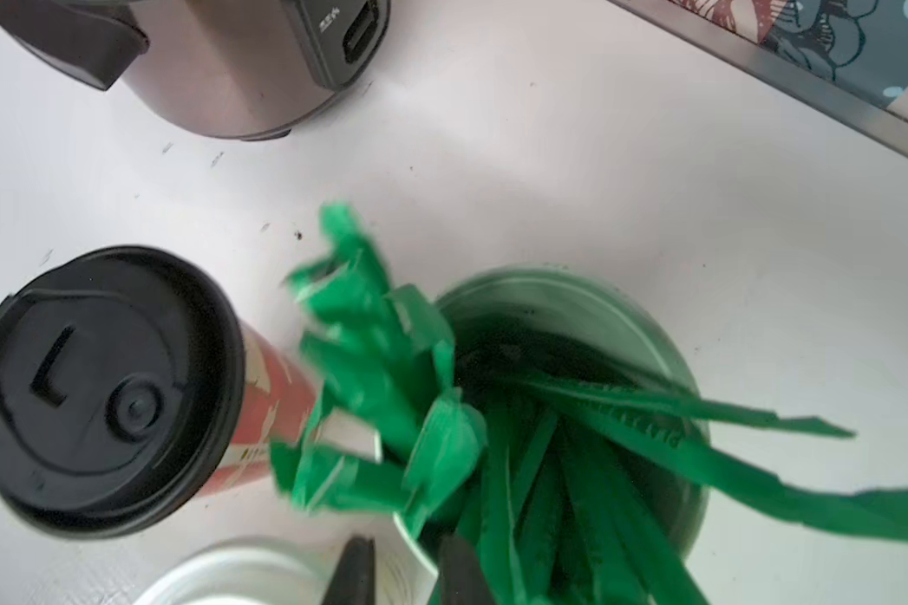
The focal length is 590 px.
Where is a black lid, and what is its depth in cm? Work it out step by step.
Pixel: (106, 358)
Endpoints: (53, 269), (168, 514)
Apparent span = √((168 - 53)² + (514 - 269)²) = 271 px
True span ≈ 8.2 cm
Depth = focal length · true span / apparent span = 590 · 8.2 / 271 = 17.9 cm
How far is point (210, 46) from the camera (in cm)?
30.0
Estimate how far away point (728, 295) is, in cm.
34.4
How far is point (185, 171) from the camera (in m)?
0.41
